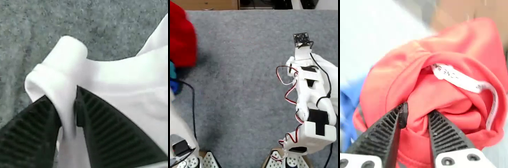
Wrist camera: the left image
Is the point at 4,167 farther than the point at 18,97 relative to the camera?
No

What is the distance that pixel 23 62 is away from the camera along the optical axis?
0.154m

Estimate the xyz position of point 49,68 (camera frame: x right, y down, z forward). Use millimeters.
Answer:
(-18, -8, 136)

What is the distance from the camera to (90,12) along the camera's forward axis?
0.159 metres

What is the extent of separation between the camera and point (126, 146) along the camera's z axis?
93mm

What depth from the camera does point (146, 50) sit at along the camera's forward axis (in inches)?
6.17

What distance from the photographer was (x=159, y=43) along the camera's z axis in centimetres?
15.4

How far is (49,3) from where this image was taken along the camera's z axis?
0.157 meters

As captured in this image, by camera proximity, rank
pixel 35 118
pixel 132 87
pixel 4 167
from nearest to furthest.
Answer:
pixel 4 167, pixel 35 118, pixel 132 87

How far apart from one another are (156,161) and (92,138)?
0.081 ft

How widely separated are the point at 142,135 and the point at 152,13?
9.4 cm

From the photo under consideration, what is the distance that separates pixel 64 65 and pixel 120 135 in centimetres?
5.4

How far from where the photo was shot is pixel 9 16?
15.5 centimetres

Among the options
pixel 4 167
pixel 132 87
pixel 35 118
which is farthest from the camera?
pixel 132 87

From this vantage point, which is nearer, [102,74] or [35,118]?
[35,118]

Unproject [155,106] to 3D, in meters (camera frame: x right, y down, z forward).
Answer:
(0.041, 0.013, 0.149)

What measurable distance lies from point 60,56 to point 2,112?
0.048 m

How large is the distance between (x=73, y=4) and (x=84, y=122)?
3.16 inches

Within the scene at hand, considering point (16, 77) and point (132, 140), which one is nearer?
point (132, 140)

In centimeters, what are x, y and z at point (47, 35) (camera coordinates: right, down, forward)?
(-2.2, -3.0, 15.6)

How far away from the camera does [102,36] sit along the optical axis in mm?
159

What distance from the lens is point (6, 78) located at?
6.02 inches
